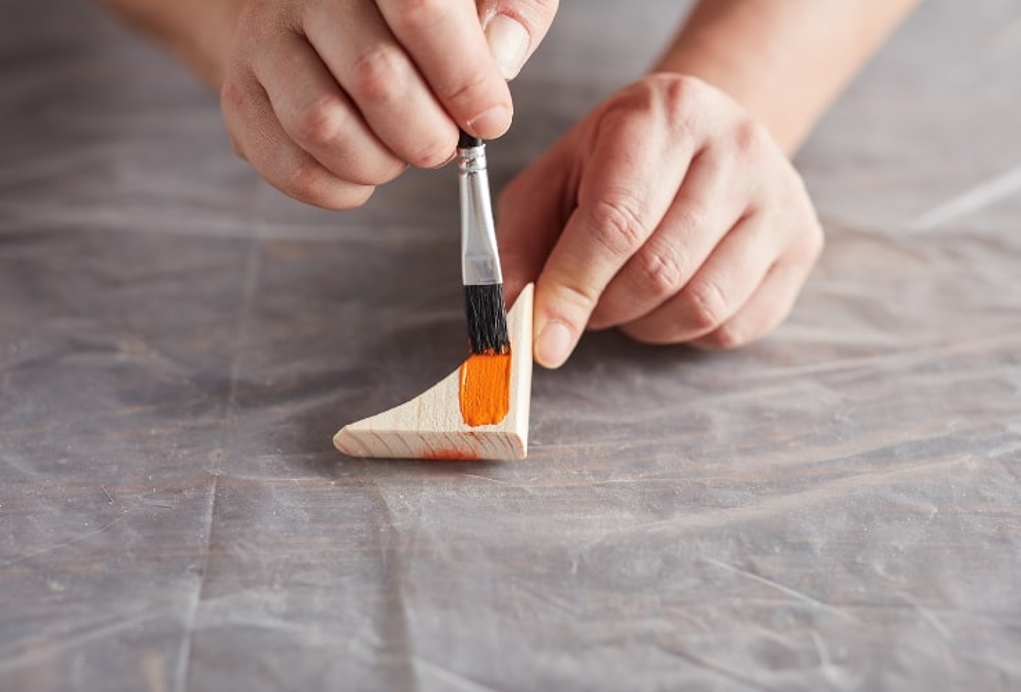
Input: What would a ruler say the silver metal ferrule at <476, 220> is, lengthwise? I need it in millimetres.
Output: 40 mm
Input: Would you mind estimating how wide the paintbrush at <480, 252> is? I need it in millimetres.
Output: 11 mm
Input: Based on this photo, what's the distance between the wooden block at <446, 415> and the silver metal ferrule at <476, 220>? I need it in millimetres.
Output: 57 mm
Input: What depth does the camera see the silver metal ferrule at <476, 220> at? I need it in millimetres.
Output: 459 mm
